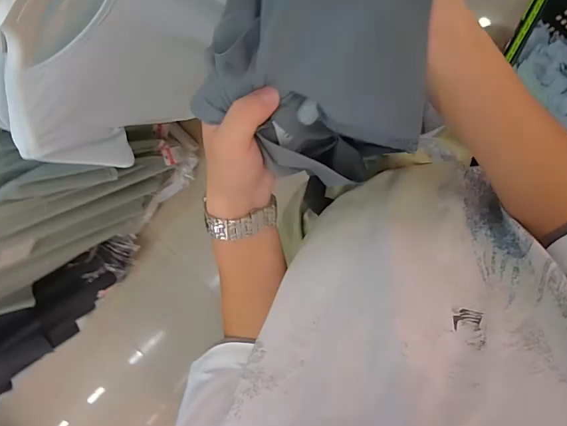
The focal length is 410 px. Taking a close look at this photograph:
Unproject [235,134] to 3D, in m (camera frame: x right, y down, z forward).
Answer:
(-0.030, -0.051, 0.262)

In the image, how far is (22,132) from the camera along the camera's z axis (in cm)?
42.9

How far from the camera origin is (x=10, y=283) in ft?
2.463

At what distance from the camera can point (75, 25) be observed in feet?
1.263

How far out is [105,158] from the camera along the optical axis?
628 millimetres

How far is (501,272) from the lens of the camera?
27.0 centimetres

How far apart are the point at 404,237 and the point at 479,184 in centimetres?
9.6

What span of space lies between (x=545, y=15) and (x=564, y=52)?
121 millimetres

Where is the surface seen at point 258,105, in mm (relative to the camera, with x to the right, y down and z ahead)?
(-15, -69, 256)

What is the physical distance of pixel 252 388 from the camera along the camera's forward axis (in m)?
0.268

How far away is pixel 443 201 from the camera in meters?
0.310

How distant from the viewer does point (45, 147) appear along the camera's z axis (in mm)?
463

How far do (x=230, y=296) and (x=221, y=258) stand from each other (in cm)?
4.3

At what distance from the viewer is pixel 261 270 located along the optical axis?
1.189 ft

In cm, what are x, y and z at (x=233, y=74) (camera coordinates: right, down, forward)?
(-3.1, -9.0, 25.3)
